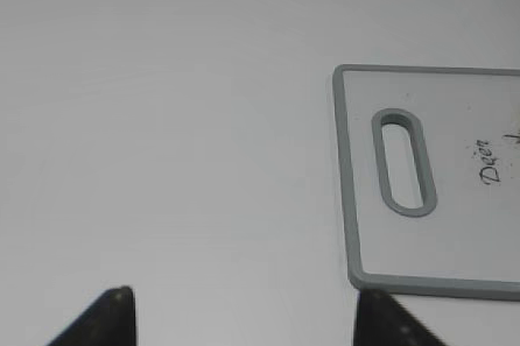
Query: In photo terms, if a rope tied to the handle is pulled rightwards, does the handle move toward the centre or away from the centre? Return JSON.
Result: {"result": "away from the centre"}
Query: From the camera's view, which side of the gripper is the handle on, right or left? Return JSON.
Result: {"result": "right"}
